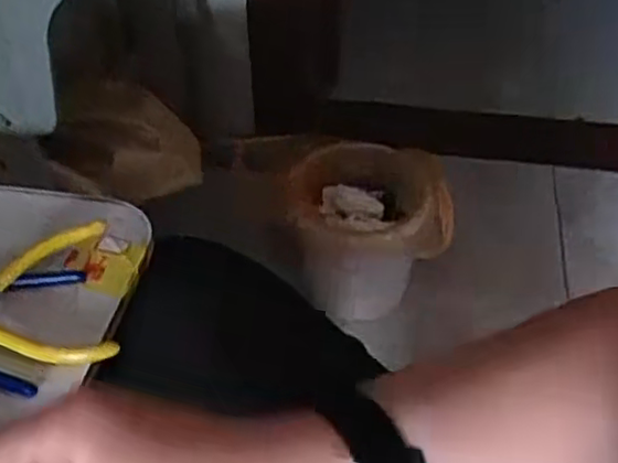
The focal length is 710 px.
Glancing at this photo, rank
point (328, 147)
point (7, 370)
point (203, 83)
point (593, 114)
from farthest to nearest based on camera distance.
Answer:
point (593, 114)
point (203, 83)
point (328, 147)
point (7, 370)

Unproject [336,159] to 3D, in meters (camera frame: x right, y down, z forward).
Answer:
(0.038, -0.107, 1.046)

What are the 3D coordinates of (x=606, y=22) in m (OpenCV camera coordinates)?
(0.537, -0.383, 1.320)

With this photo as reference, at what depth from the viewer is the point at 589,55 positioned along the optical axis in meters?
1.368

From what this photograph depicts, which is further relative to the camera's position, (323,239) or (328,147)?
(328,147)

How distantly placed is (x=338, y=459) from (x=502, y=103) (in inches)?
50.31

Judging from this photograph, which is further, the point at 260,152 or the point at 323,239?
the point at 260,152

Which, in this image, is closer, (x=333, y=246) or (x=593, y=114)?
(x=333, y=246)

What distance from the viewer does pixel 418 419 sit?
284mm

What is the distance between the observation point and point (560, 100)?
1.438m

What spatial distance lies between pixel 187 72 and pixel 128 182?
384 millimetres

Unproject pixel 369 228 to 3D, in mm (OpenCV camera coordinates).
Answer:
(77, -5, 951)

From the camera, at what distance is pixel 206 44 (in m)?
1.166

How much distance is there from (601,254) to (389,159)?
0.418 metres

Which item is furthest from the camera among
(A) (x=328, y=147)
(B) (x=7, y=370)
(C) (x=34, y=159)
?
(A) (x=328, y=147)

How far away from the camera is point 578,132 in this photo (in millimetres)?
1513

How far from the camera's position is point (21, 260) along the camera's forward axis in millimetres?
446

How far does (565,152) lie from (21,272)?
4.467 ft

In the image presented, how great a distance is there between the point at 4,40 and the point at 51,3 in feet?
0.188

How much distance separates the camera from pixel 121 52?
1136 mm

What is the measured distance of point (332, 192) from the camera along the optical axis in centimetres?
97.2

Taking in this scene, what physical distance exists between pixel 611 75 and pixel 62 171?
111.0 cm

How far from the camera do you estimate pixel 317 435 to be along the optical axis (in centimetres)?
27.2
